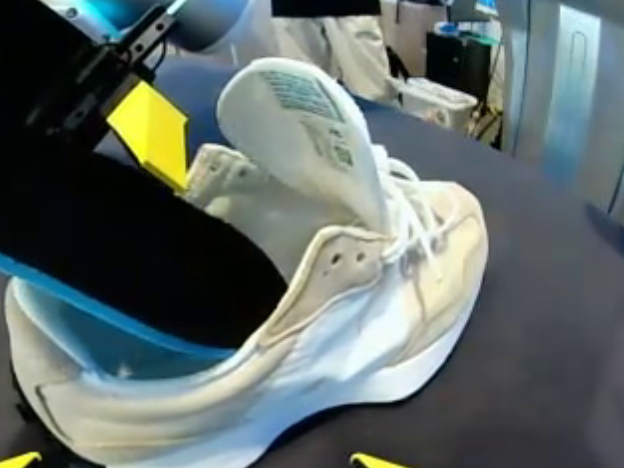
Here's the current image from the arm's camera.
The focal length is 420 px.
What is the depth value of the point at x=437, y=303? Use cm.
Somewhere near 21.0 cm.
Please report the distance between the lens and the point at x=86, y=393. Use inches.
I'd estimate 4.6 in.
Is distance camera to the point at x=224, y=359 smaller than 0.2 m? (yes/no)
yes
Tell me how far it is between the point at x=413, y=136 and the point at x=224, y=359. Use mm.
Close to 416 mm.
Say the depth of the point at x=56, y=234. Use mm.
The depth is 84 mm.
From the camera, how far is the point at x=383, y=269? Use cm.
About 17.7 cm.
